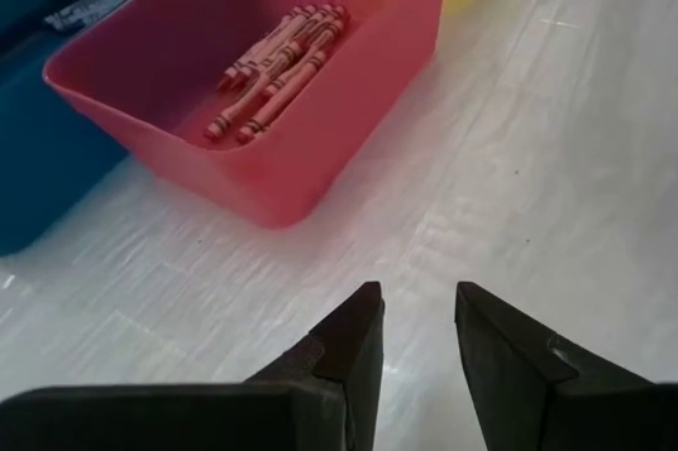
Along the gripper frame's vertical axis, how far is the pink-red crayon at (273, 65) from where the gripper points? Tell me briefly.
Approximately 6.7cm up.

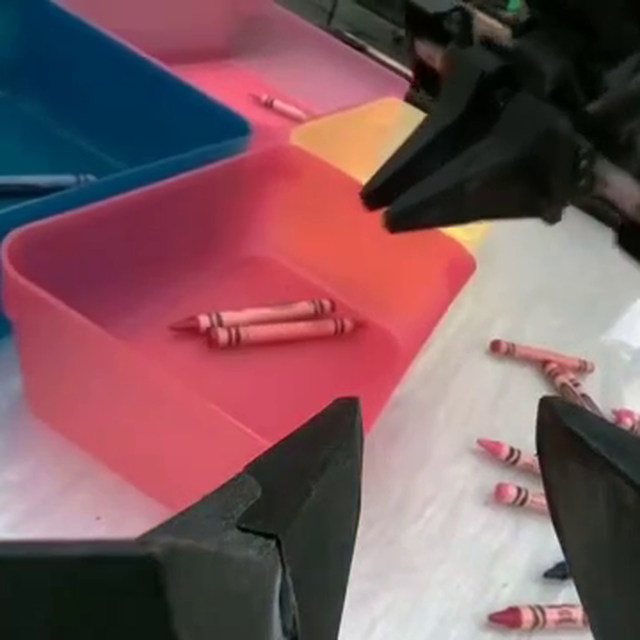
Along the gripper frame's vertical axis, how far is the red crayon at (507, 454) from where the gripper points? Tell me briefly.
Approximately 11.0cm down.

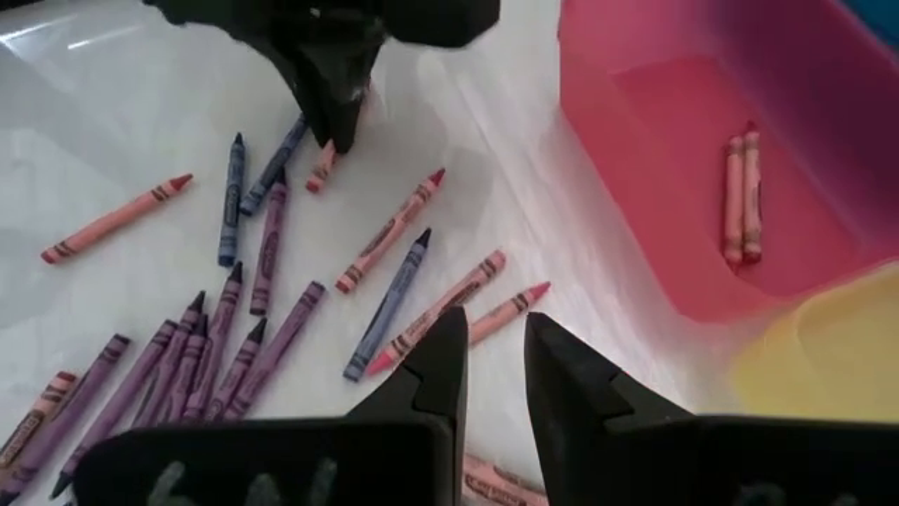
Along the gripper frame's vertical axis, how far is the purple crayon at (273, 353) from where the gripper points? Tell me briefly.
Approximately 7.4cm down.

